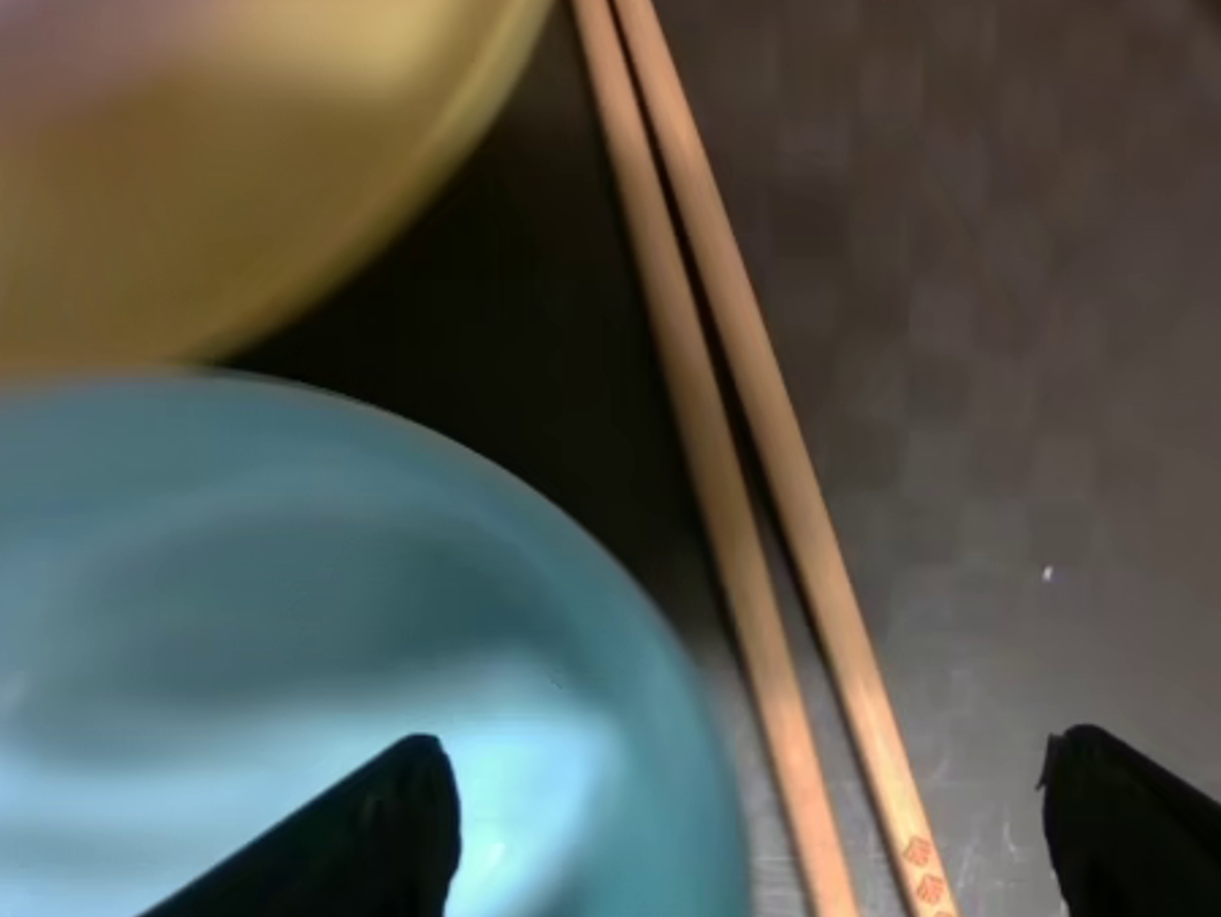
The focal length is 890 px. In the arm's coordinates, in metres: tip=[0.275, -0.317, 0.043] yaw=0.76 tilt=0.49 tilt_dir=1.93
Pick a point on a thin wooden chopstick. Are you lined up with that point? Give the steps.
Thin wooden chopstick: pixel (809, 535)
Where the gripper would land: (673, 672)
Gap right in the picture ≈ 0.023 m
Gap up in the picture ≈ 0.023 m
Picture right, in the arm's axes = (cos(yaw), sin(yaw)) = (cos(0.76), sin(0.76)) = (0.725, 0.689)
Picture up, in the arm's axes = (-sin(yaw), cos(yaw)) = (-0.689, 0.725)
Move = gap right × picture right + gap up × picture up = 0.023 × (0.725, 0.689) + 0.023 × (-0.689, 0.725) = (0.001, 0.033) m
Goal = tip + move = (0.275, -0.317) + (0.001, 0.033) = (0.276, -0.284) m
Length of the move = √(0.001² + 0.033²) = 0.033 m
Lined up (within 0.02 m)? 0.033 ≥ 0.02, so no
